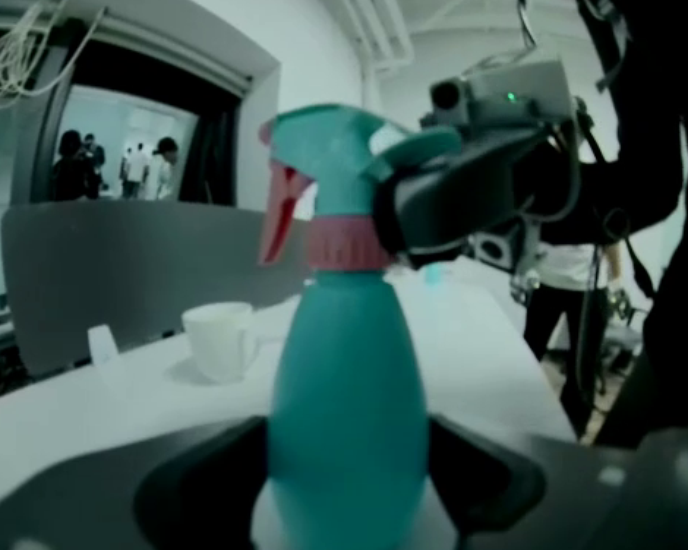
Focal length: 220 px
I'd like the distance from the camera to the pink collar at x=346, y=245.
6.3 cm
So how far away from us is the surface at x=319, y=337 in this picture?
6.0 cm
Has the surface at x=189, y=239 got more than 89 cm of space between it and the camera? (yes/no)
No
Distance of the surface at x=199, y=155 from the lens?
92.2 cm
